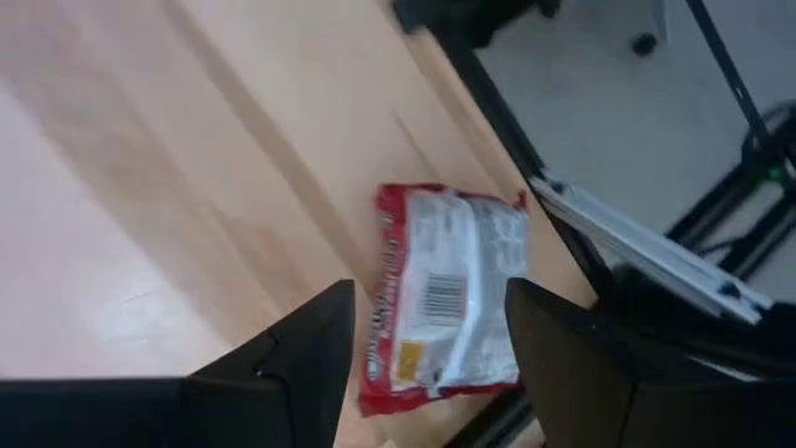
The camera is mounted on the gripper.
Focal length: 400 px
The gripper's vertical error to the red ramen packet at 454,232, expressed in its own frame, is 3.2 cm down.
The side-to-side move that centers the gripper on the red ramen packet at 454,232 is 2.3 cm right.
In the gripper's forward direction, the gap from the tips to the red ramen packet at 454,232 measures 13.6 cm.
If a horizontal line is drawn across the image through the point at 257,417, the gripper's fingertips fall above it.
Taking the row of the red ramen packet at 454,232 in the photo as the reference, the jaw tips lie below it.
